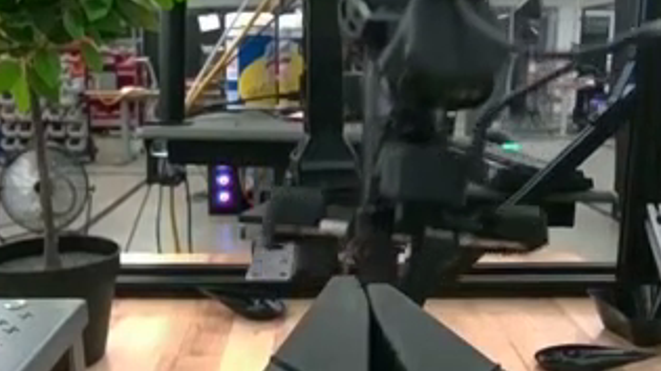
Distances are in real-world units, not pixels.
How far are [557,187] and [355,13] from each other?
42.2 centimetres

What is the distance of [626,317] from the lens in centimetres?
67.9

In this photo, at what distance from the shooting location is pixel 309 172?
74.3 cm

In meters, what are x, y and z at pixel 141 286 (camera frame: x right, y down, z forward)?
(-0.221, 0.117, 0.784)

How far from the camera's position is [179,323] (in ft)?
2.315

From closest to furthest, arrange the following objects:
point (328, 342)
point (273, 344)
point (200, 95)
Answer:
point (328, 342)
point (273, 344)
point (200, 95)

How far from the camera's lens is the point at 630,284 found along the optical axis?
0.773 metres

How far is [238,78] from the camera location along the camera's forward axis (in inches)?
61.26

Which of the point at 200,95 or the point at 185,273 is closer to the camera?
the point at 185,273

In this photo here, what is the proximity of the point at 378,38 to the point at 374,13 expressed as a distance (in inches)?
0.71

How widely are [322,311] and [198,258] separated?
0.788 m

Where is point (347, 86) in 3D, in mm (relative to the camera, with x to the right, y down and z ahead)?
(17, -107, 746)

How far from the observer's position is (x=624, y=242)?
797 millimetres

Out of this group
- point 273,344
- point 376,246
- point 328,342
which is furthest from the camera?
point 273,344

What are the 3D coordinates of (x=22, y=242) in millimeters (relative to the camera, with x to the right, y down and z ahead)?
(-314, 58, 678)

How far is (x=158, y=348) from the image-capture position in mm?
645

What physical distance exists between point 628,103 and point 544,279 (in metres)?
0.225

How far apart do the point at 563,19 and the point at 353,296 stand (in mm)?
5026

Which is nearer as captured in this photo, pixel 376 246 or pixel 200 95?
pixel 376 246

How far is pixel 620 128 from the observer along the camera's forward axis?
79.5 centimetres

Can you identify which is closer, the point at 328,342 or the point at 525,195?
the point at 328,342

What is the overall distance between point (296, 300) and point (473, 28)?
458 mm

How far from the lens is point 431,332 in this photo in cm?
8.5
